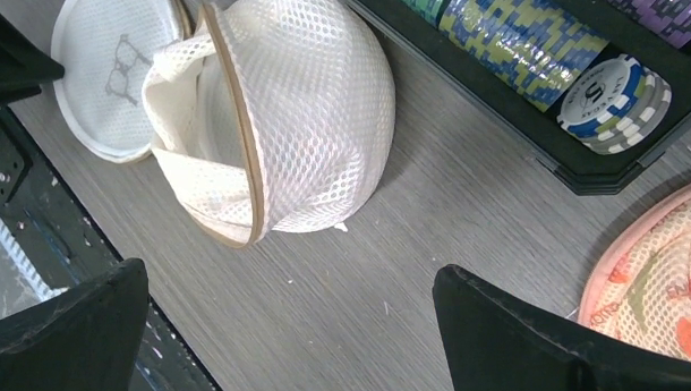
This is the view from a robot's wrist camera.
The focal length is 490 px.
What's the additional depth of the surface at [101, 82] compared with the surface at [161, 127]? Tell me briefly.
About 10.9 centimetres.
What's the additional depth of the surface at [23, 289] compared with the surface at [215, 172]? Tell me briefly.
About 20.3 centimetres.
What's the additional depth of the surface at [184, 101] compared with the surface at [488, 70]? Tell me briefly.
About 7.9 centimetres.
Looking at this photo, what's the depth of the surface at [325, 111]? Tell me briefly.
Roughly 24.7 centimetres from the viewpoint.
